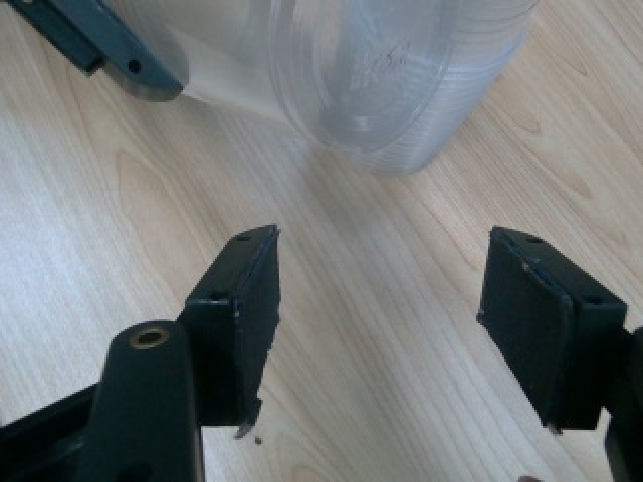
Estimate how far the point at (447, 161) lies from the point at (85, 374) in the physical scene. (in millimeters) About 212 mm apart.
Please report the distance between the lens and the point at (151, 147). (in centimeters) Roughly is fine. I'd estimate 23 cm.
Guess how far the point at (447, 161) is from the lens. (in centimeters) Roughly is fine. I'd estimate 25 cm.
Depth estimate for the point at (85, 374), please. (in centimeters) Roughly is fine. I'd say 19 cm.
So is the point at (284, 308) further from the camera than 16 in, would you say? no
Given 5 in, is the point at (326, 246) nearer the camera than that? no
